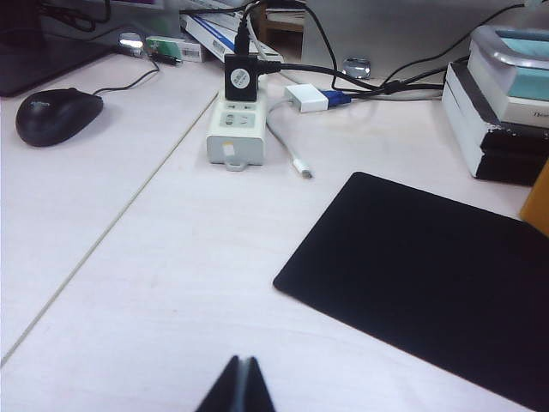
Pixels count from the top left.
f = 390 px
How far apart are the jaw tips and the black mouse? Answer: About 40.2 centimetres.
